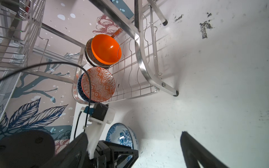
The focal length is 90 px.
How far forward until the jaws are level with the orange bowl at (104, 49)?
31.6 cm
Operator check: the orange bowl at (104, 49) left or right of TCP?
Left
